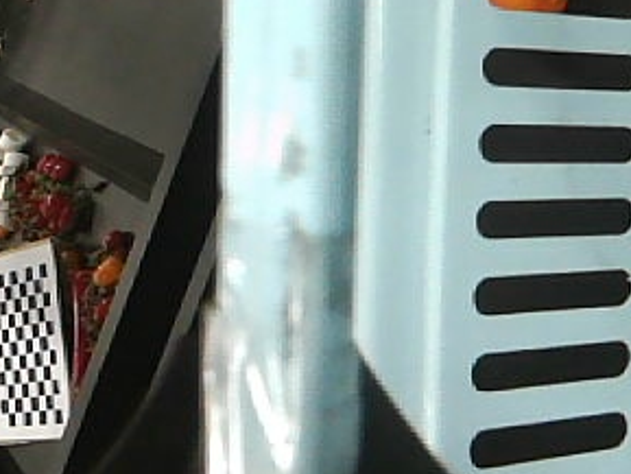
Taking depth into account, the point at (594, 7) and the point at (90, 298) are 0.91 m apart.
Of the point at (507, 250) and the point at (90, 298), the one in front from the camera's view is the point at (507, 250).
Measured from the camera, the point at (236, 46) is 0.08 m away.
Relative to the camera, the point at (9, 199) sits at a depth of 1.28 m.
